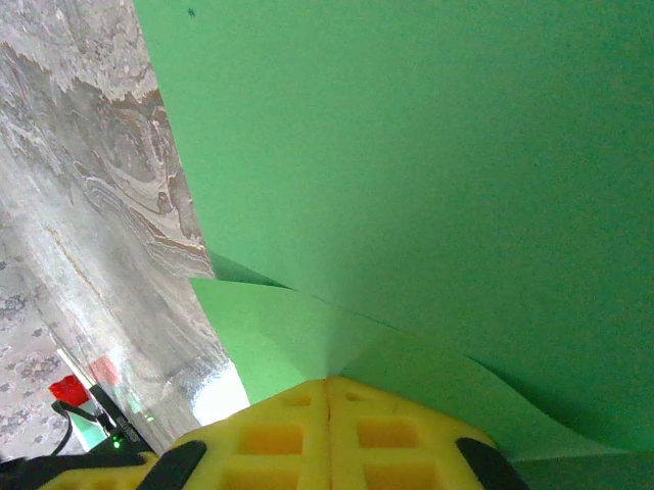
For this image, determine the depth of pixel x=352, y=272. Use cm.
7.3 centimeters.
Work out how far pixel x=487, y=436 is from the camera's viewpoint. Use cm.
6.5 centimeters.
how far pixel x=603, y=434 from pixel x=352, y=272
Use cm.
4.3 centimeters.
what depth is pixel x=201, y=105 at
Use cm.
8.3 centimeters.
